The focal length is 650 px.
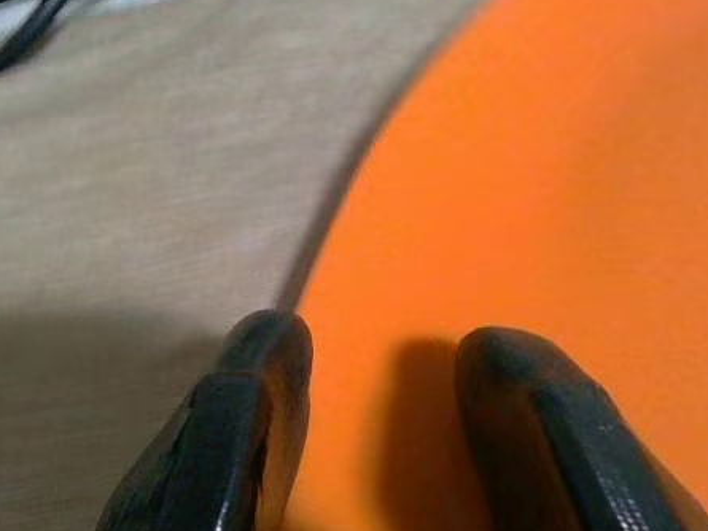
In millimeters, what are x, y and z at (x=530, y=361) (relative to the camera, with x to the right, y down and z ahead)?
(22, 12, 81)

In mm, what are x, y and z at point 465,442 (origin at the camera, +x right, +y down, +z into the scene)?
(17, 27, 97)

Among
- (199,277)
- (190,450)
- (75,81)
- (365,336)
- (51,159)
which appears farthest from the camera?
(75,81)

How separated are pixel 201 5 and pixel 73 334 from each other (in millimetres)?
168

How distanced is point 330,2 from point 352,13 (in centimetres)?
1.5

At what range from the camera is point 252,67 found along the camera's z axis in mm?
219

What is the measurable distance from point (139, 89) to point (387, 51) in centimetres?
8.6

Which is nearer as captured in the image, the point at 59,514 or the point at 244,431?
the point at 244,431

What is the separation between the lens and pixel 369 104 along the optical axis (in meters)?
0.190

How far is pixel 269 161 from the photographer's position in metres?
0.179

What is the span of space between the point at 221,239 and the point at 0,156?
0.100 meters

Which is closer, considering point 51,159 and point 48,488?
point 48,488

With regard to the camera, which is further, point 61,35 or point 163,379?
point 61,35

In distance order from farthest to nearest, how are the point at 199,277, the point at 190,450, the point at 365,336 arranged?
the point at 199,277, the point at 365,336, the point at 190,450

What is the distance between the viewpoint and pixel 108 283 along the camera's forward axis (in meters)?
0.155

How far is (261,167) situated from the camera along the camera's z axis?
177mm

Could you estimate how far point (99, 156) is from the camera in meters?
0.196

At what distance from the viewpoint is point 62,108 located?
0.220 meters

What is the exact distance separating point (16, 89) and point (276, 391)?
21.4 cm

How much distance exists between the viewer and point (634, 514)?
60mm

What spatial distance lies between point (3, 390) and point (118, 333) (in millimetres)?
27

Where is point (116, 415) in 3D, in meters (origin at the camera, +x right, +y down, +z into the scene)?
(-0.048, 0.030, 0.126)

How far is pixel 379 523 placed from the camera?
0.088 metres
